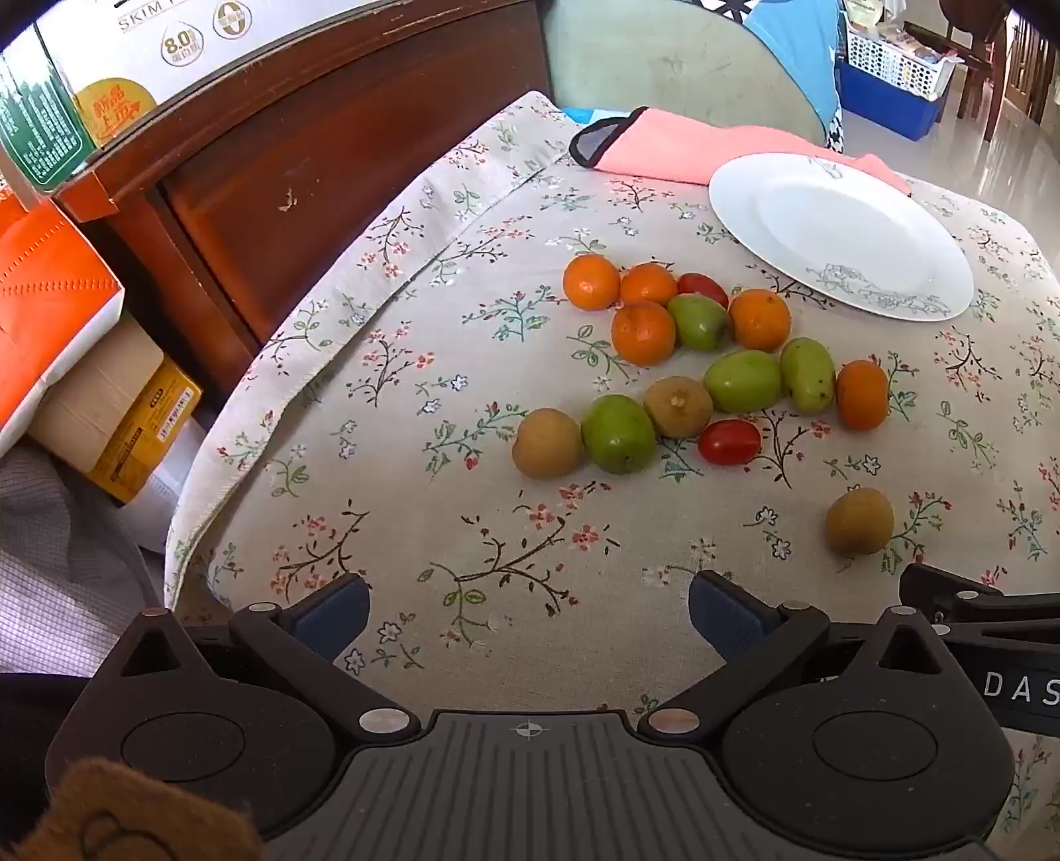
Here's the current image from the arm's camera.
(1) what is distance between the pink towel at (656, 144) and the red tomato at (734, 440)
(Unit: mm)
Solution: 274 millimeters
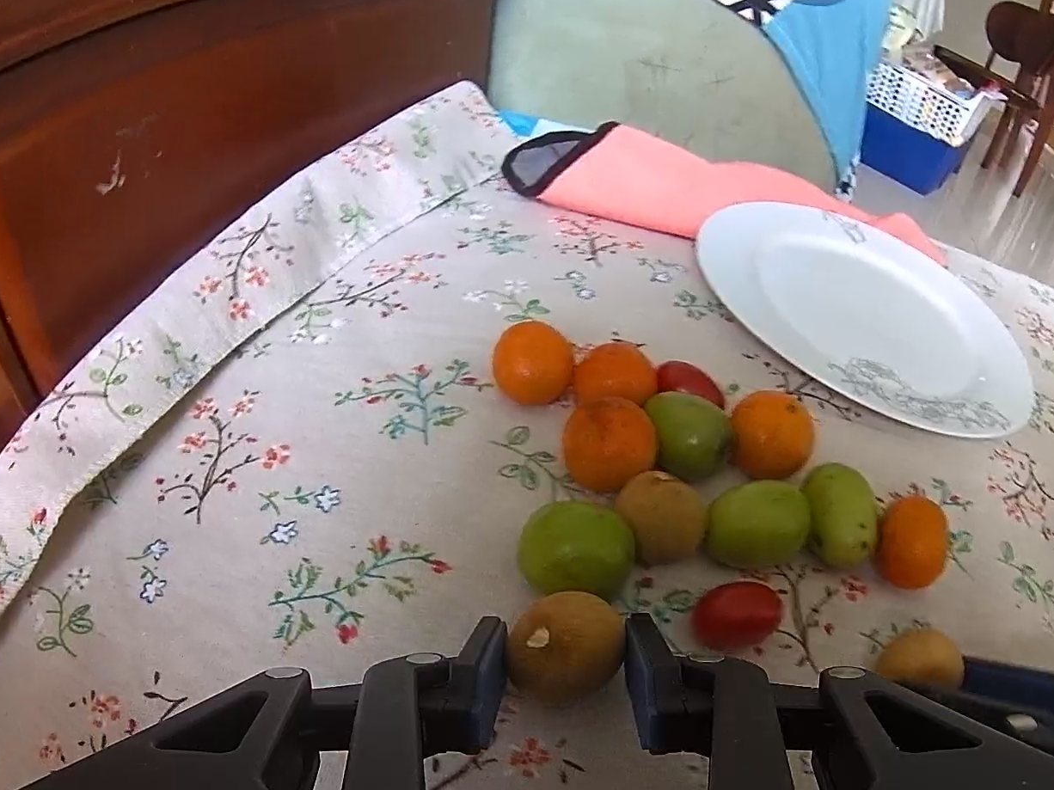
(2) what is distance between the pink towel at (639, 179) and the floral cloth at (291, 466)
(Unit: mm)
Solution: 259 millimeters
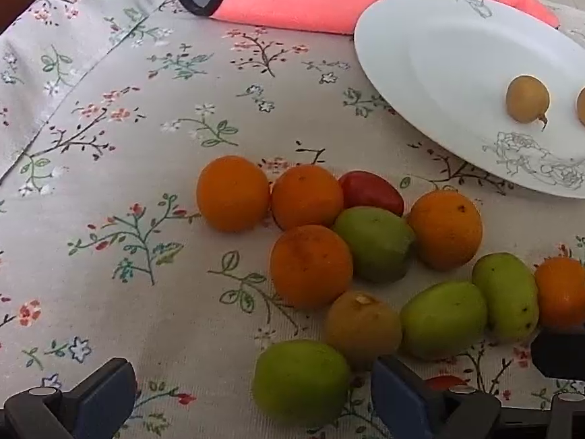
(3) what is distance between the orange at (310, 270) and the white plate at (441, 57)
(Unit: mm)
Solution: 198 millimeters
